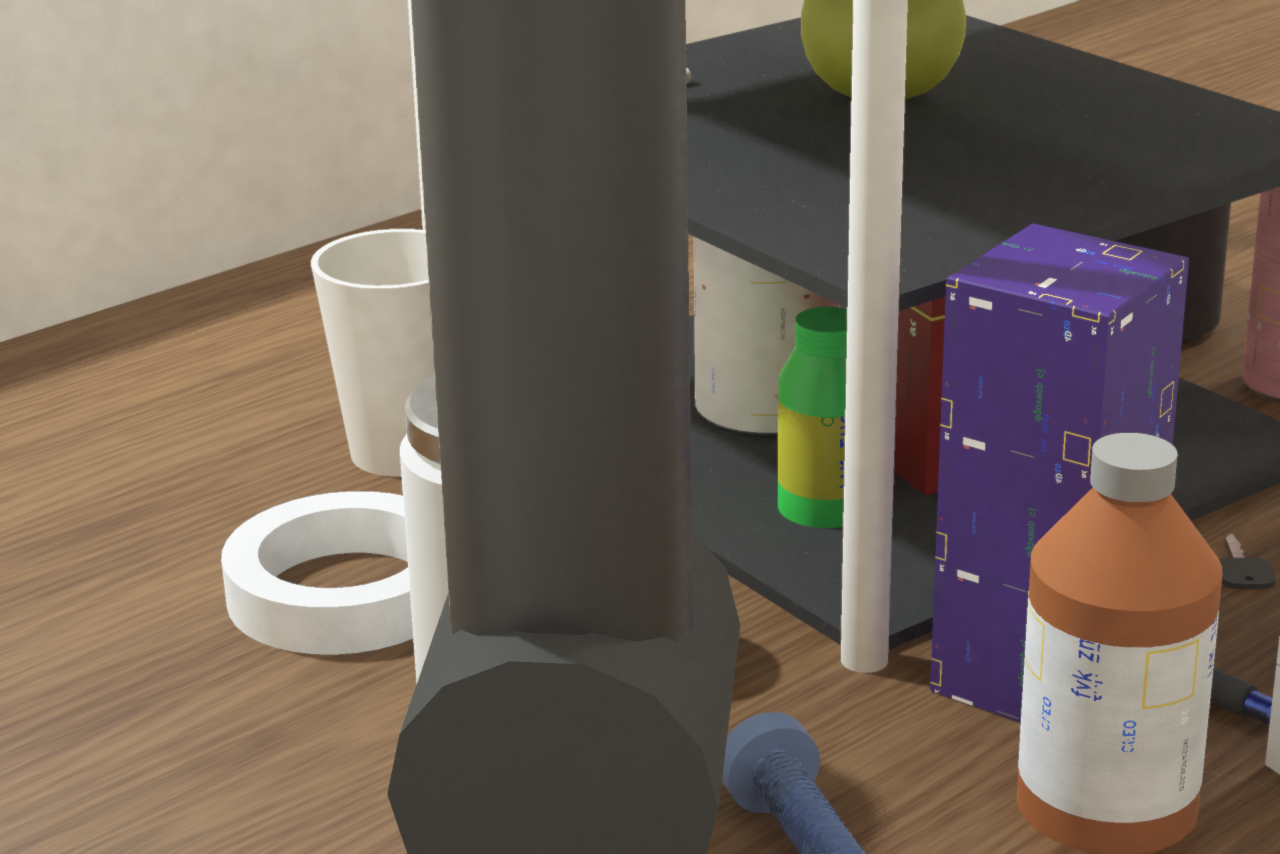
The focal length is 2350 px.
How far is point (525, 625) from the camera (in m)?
0.688
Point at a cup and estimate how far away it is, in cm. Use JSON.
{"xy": [376, 336], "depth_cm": 113.6}
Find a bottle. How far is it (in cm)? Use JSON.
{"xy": [814, 420], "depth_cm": 108.2}
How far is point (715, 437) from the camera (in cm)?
119.5
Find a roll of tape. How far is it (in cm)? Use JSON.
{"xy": [312, 608], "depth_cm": 101.6}
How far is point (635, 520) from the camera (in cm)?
67.9
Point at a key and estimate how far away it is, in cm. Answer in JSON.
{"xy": [1245, 569], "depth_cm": 107.1}
